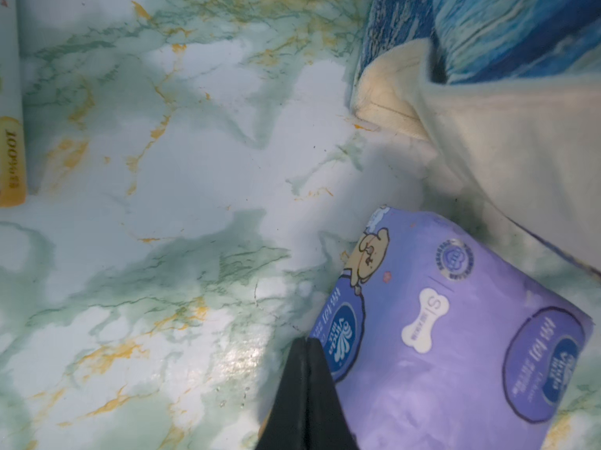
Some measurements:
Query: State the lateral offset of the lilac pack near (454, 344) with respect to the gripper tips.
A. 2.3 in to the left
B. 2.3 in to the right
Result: B. 2.3 in to the right
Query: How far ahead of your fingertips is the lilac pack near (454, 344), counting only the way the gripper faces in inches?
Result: 0.2 in
